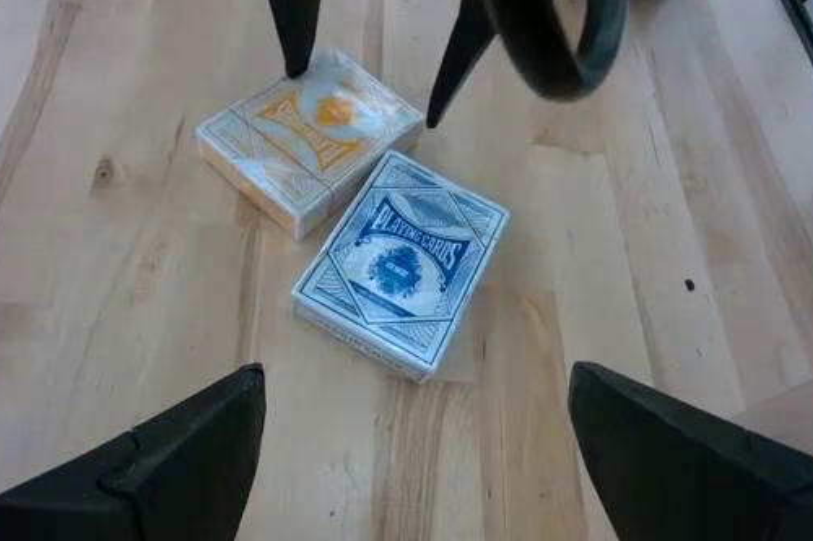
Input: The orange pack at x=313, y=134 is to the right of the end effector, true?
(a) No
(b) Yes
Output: (a)
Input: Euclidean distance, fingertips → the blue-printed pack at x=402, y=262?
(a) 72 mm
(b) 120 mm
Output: (b)
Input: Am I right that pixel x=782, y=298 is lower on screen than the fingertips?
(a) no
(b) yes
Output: (a)
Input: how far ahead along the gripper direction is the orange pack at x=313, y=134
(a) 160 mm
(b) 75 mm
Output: (a)
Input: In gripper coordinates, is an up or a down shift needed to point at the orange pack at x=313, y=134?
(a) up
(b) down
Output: (a)
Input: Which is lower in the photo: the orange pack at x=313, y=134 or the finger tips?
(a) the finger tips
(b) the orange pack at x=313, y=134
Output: (a)
